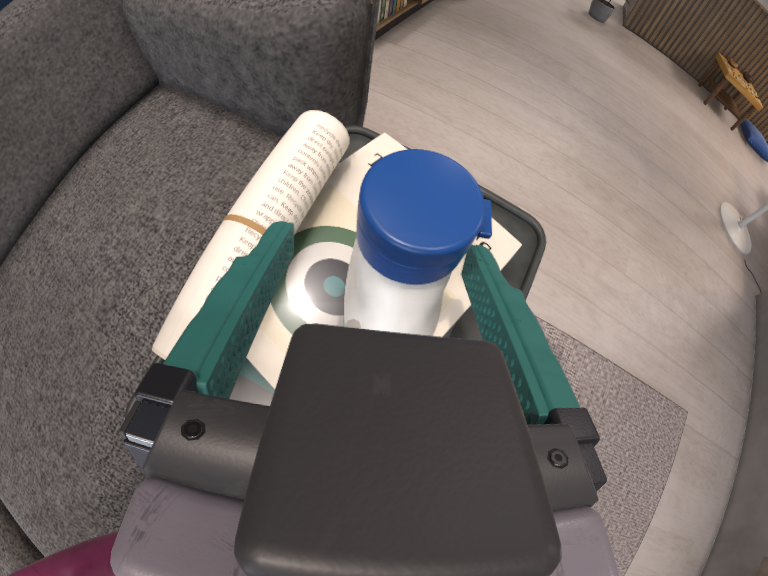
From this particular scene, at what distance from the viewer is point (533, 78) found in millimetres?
1450

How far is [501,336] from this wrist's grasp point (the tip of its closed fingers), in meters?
0.07

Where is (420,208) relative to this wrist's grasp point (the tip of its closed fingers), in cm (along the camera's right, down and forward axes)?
(1.2, -0.5, -6.4)

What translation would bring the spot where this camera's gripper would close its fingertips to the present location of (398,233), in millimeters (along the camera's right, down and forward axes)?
(6, 3, -67)

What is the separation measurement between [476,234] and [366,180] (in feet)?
0.12

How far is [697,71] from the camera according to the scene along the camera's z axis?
74.08 inches

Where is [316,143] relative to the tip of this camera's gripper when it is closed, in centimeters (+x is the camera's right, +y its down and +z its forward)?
(-5.9, -11.2, 13.8)

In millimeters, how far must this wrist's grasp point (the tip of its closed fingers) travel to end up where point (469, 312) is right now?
232

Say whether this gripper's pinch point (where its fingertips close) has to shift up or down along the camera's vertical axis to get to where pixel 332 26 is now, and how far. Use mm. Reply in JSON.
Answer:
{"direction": "up", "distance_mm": 328}

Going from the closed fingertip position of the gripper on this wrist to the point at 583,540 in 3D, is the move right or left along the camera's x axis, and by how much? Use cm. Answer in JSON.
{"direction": "right", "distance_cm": 3.4}

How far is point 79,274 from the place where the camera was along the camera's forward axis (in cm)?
47.0

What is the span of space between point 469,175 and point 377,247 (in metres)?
0.04

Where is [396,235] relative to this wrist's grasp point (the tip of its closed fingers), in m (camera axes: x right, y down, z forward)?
(0.005, 0.004, -0.068)

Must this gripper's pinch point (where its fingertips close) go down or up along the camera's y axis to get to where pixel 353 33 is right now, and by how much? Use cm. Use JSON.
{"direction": "up", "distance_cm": 33.9}

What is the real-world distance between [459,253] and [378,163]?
0.123 ft

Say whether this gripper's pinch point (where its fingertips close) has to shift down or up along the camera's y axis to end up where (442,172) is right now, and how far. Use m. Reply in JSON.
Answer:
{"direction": "up", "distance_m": 0.018}

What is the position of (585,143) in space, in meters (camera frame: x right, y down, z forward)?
(0.880, -0.631, 1.324)

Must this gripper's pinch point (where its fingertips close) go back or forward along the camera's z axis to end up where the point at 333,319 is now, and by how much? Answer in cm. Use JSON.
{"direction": "forward", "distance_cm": 14.2}

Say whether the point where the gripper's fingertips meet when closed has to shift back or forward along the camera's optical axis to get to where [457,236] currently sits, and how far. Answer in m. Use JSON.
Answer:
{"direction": "back", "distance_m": 0.066}

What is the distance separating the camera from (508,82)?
4.613 feet
